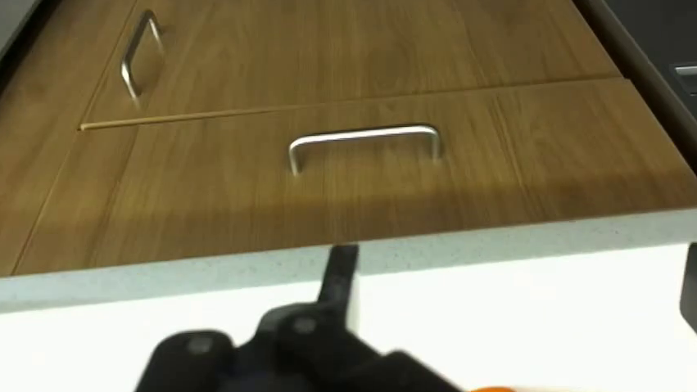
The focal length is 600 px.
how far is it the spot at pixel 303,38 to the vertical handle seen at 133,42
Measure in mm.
About 147mm.
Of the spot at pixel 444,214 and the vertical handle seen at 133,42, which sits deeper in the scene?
The vertical handle seen at 133,42.
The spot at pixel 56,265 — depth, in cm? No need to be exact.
About 39cm.
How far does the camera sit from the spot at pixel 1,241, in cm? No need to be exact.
About 41cm.
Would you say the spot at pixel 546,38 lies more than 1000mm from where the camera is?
No.
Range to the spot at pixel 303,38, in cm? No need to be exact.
About 57cm.
